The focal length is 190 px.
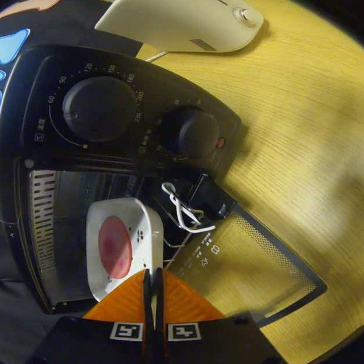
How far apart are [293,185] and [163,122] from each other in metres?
0.111

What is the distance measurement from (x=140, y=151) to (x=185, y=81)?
2.54 inches

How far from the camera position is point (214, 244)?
177 millimetres

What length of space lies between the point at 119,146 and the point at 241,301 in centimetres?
18.4

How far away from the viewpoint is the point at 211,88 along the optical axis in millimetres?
203

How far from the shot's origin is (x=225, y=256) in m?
0.165

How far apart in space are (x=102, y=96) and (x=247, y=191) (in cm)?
14.0

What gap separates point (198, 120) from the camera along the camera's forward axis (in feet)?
0.372

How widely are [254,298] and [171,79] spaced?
21.0 cm

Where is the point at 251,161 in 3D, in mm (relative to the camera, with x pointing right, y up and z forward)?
(63, 22, 161)

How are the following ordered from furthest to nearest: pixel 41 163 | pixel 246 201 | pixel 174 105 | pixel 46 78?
pixel 246 201 > pixel 174 105 > pixel 41 163 > pixel 46 78

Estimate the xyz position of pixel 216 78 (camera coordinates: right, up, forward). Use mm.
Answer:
(48, 151, 197)

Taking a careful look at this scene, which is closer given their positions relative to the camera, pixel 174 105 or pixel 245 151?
pixel 174 105

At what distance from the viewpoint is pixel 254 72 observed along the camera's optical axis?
156mm

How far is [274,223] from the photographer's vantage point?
13.5cm

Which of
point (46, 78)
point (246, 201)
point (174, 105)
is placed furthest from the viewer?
point (246, 201)

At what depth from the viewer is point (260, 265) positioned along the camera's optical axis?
13.5cm

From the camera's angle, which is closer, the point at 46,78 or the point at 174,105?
the point at 46,78

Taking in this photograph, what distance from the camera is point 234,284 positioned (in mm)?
148

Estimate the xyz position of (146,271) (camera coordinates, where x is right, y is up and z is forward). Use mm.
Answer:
(-26, -78, 126)

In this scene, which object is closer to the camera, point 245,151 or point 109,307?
point 109,307

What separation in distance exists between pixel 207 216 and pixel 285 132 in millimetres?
110

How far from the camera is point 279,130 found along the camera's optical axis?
0.459 ft
